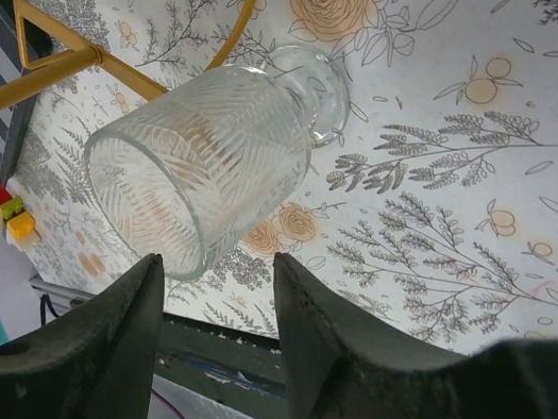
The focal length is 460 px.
Query: How far is the spot at (104,392) from where the picture was taken (cm)? Number only.
Result: 7.1
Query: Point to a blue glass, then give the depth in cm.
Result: no blue glass in view
